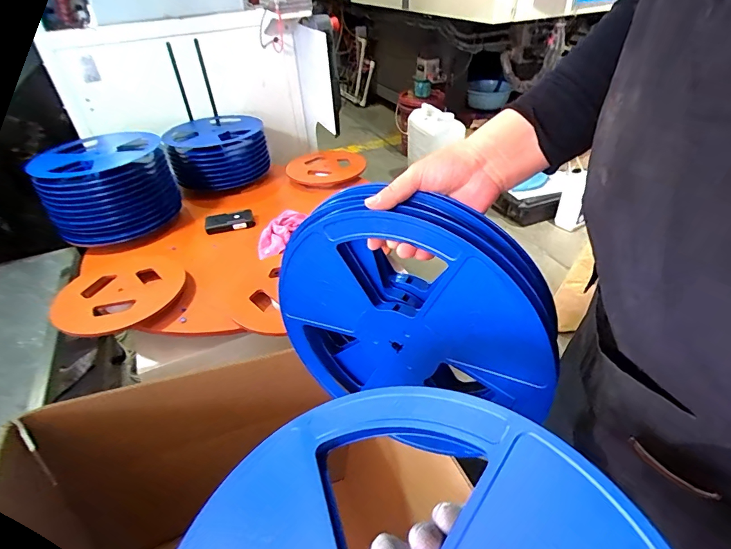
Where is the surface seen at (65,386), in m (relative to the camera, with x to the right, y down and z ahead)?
(-1.005, 0.373, 1.391)

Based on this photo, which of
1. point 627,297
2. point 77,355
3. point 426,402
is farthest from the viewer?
point 77,355

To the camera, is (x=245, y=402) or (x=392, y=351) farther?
(x=245, y=402)

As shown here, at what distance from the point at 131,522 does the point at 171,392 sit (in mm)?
321

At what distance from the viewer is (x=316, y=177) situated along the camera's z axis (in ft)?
4.422

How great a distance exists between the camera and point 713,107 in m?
0.147

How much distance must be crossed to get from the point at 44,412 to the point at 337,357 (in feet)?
1.424

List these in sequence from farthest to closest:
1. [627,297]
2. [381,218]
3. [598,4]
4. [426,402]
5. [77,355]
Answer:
[598,4] > [77,355] > [381,218] > [426,402] > [627,297]

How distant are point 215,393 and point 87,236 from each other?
0.654 m

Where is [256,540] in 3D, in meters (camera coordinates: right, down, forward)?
(-0.074, 0.182, 0.284)

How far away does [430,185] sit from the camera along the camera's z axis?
0.385 metres

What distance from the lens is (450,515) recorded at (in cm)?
24.4

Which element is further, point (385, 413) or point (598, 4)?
point (598, 4)

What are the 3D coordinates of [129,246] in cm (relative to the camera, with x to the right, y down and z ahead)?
(-63.0, -7.5, 110.9)

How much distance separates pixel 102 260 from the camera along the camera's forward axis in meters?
1.034

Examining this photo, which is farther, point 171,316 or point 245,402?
point 171,316

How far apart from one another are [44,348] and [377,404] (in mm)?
964

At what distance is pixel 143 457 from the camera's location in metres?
0.717

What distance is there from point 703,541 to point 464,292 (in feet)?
0.825

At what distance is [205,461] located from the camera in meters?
0.776

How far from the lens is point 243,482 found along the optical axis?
0.314 metres

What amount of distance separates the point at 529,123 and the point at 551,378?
9.10 inches

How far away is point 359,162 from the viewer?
1.385m
